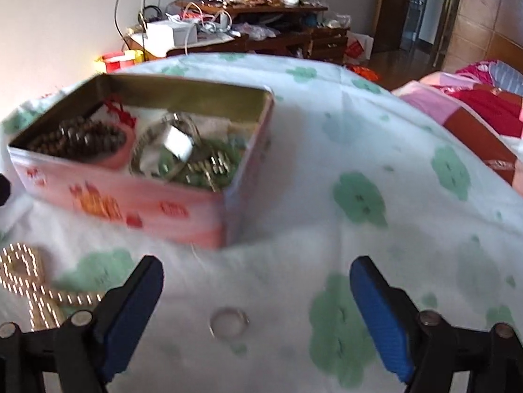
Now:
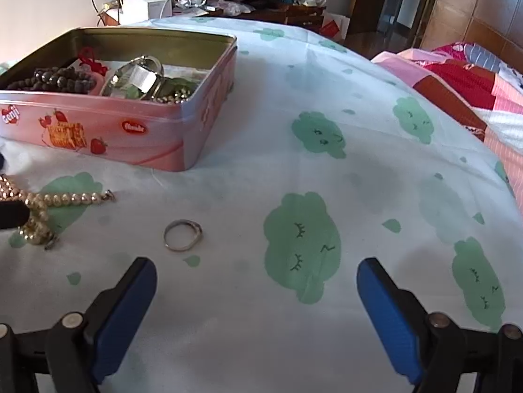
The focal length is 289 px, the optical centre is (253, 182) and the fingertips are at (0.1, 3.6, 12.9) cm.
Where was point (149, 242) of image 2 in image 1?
[196, 329]
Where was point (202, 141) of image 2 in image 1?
[243, 213]
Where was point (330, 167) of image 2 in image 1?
[372, 240]
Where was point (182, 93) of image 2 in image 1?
[218, 156]
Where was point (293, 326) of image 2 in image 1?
out of view
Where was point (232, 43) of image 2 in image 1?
[269, 98]
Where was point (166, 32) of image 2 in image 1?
[197, 82]
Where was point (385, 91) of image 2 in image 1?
[422, 139]
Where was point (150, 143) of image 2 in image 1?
[191, 225]
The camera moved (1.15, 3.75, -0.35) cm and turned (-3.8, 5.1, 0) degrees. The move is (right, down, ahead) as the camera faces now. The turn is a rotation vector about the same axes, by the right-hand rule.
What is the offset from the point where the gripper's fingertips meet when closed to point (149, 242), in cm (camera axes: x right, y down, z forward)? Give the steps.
Same point in image 1: (196, 329)
Lens distortion: too large to triangulate
Estimated depth ≈ 14.0 cm
Right of the camera ≈ -5.4 cm
Down from the camera ≈ 3.1 cm
From the fingertips = (right, down, depth) − fingertips = (-5.4, 3.1, 14.0) − (0.1, 3.6, 12.9) = (-5.5, -0.5, 1.1) cm
Is that point where the fingertips would close? no
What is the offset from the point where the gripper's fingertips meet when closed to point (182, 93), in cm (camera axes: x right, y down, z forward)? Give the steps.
Same point in image 1: (218, 156)
Lens distortion: too large to triangulate
Estimated depth ≈ 21.4 cm
Right of the camera ≈ -5.6 cm
Down from the camera ≈ -7.0 cm
From the fingertips = (right, down, depth) − fingertips = (-5.6, -7.0, 21.4) − (0.1, 3.6, 12.9) = (-5.7, -10.6, 8.5) cm
Is that point where the fingertips would close? no
